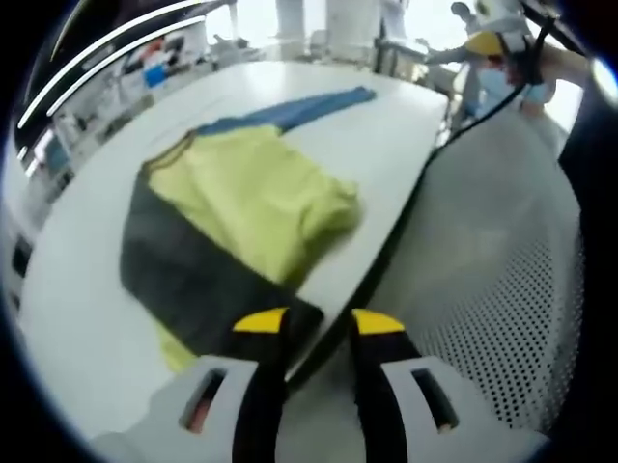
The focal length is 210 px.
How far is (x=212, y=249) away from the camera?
0.186 metres

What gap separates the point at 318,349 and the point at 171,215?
23.1 cm

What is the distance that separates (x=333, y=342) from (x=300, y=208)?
12.5cm

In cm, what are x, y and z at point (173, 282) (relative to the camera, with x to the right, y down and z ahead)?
(-14.6, 5.7, 16.6)

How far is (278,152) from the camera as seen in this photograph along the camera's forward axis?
0.263 metres

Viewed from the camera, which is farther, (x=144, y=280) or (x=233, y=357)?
(x=144, y=280)

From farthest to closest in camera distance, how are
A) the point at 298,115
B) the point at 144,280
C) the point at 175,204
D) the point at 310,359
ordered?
the point at 298,115 > the point at 175,204 > the point at 144,280 > the point at 310,359

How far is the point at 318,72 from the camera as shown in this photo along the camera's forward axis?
58.6 cm

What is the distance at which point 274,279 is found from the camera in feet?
0.525

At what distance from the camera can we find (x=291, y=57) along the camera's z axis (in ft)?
8.978

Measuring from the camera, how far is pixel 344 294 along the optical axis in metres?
0.173

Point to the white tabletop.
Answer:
(87, 288)

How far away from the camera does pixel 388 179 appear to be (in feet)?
0.834

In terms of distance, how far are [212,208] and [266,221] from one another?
6.9 centimetres

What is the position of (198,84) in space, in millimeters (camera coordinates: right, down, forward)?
(-578, -689, 699)

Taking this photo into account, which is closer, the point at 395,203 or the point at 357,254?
the point at 357,254

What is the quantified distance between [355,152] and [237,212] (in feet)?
0.622

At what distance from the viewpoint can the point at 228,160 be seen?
27.1 centimetres
